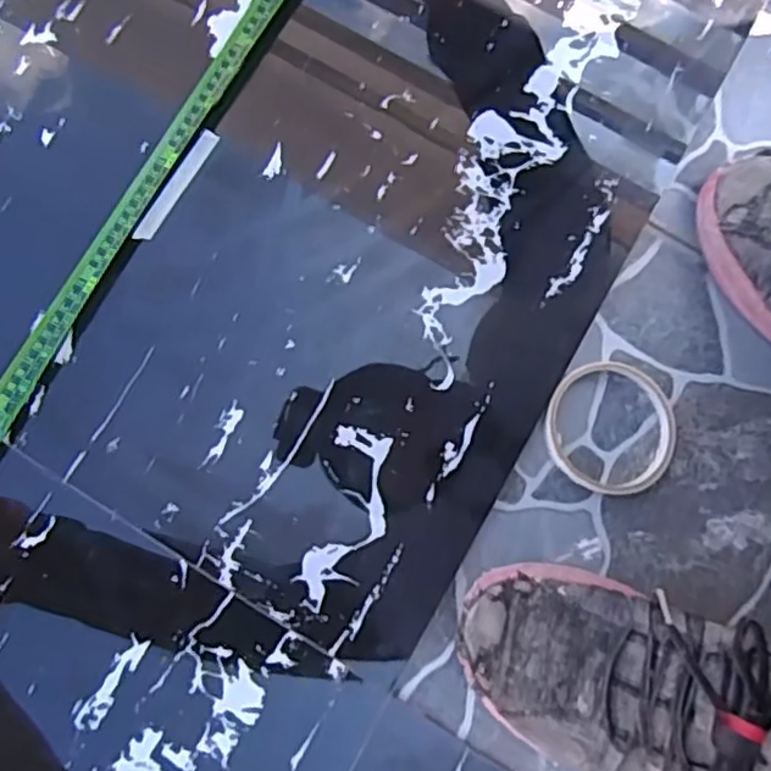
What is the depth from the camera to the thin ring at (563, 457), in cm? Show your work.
Opposite edges: (610, 360), (610, 496)
Physical size across the line of sight ~ 9.0 cm
Size in the image = 496 - 360 = 136 px
Focal length ~ 730 px
Distance from the camera = focal length * physical size / size in the image = 730 * 9.0 / 136 = 48.3 cm
